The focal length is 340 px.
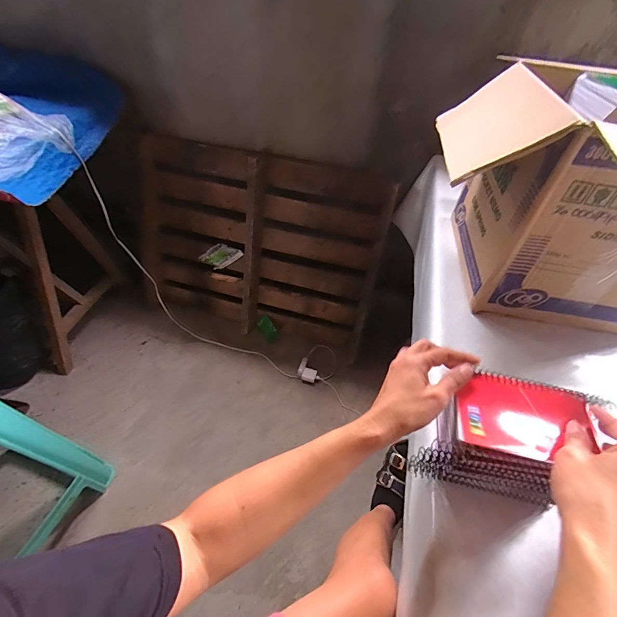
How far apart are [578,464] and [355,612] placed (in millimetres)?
323

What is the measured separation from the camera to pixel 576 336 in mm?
543

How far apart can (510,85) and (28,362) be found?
158.5 cm

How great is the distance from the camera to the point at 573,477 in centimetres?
26.0

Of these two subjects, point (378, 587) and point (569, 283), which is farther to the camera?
point (569, 283)

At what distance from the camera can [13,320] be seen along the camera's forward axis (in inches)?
45.09

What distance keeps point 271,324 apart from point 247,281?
0.702 ft

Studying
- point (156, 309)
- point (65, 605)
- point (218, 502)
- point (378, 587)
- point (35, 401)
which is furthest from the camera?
point (156, 309)

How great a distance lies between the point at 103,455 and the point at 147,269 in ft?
2.376

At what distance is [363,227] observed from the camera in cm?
117.6

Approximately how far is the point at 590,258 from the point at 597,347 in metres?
0.163

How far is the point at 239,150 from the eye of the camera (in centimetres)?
126.8

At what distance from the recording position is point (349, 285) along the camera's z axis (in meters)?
1.320

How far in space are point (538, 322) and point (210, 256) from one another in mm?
1196

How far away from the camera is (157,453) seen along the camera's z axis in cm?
114.9

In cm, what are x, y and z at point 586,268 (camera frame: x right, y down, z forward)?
(39.2, -5.6, 47.4)

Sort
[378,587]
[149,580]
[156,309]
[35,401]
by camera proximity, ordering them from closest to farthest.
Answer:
[149,580] < [378,587] < [35,401] < [156,309]

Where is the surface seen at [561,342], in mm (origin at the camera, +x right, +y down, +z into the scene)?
(400, 54, 532)

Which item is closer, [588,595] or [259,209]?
[588,595]

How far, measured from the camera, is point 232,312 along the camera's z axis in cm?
147.2

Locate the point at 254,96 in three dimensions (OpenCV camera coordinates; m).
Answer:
(-0.203, -0.794, 1.258)

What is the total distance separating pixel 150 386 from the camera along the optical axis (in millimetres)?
1297

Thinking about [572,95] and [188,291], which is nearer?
[572,95]
